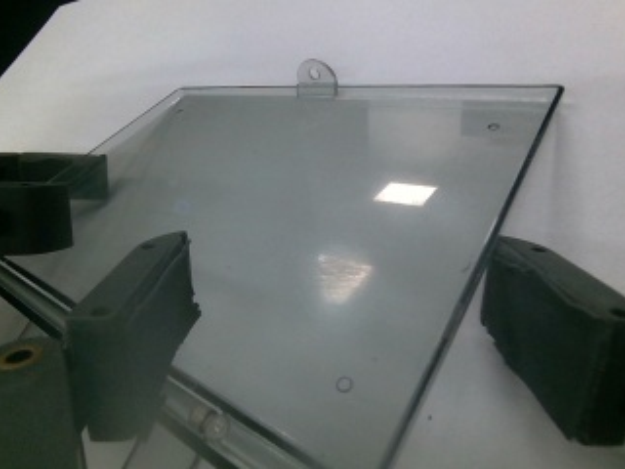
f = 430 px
can see the lid	yes
the spot at [383, 20] to the spot at [364, 174] depth separation	1.6 inches
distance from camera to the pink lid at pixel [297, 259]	no pink lid visible
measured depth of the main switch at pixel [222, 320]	not visible
